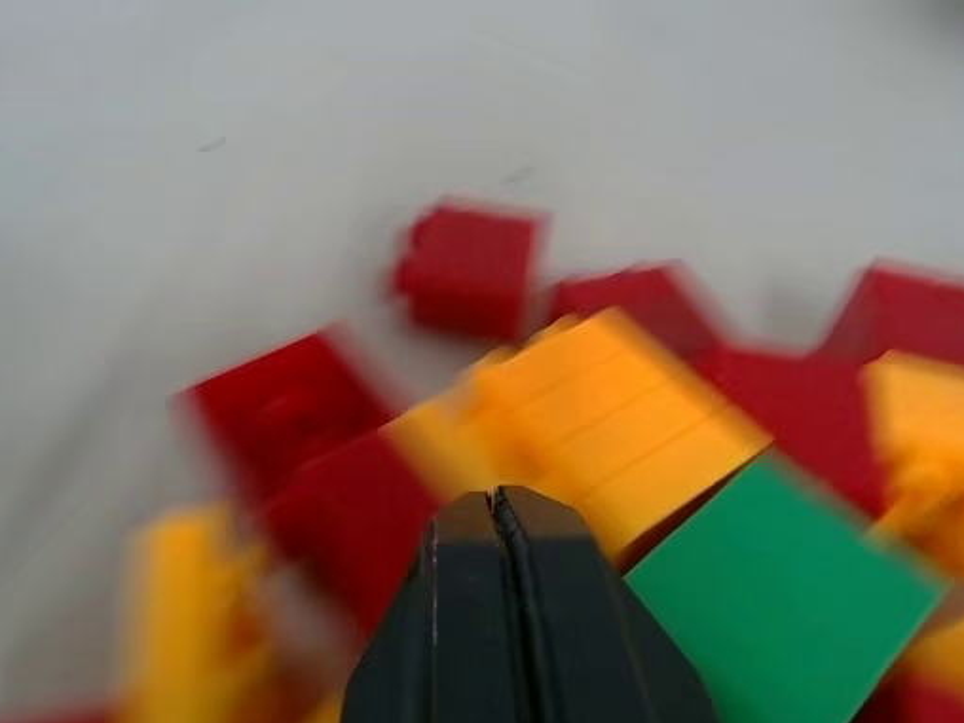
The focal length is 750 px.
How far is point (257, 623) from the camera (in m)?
0.107
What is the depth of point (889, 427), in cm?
12.4
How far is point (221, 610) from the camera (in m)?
0.100
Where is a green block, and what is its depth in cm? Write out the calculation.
Location: (784, 604)
Opposite edges: (670, 536), (862, 705)
Apparent span = √((862 − 670)² + (705 − 536)²) = 256 px
Physical span ≈ 3.0 cm
Distance = focal length × physical span / apparent span = 750 × 3.0 / 256 = 8.8 cm
